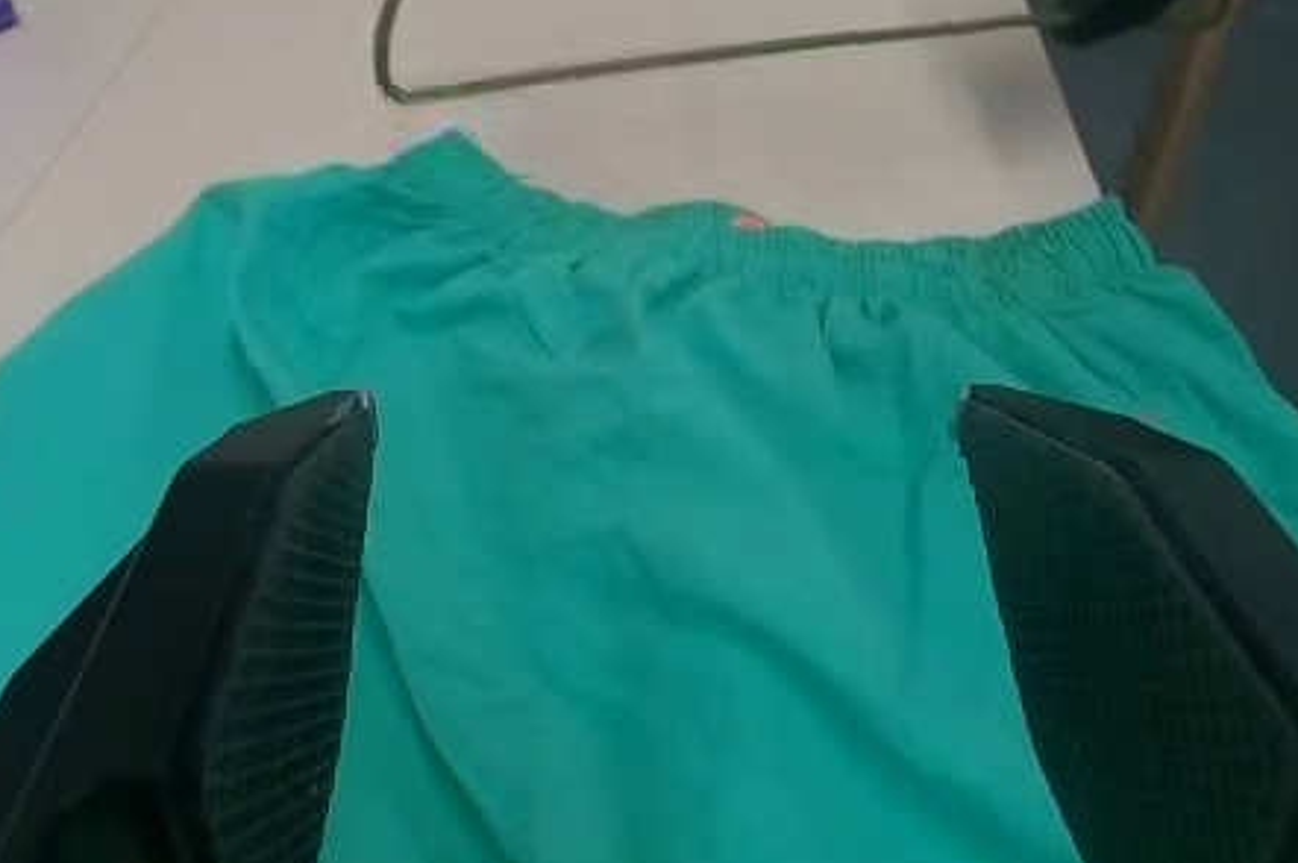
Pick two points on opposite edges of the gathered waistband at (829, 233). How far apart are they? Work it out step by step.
True span ≈ 22.5 cm
Endpoints: (396, 189), (1152, 267)
Span in the image = √((1152 − 396)² + (267 − 189)²) = 760 px
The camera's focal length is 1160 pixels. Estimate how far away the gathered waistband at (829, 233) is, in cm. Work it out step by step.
Distance = focal length × true span ÷ span in the image = 1160 × 22.5 ÷ 760 = 34.3 cm
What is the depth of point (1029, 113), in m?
0.426
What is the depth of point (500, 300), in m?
0.339
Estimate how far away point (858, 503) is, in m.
0.290
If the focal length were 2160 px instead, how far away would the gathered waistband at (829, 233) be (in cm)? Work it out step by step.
Distance = focal length × true span ÷ span in the image = 2160 × 22.5 ÷ 760 = 63.9 cm
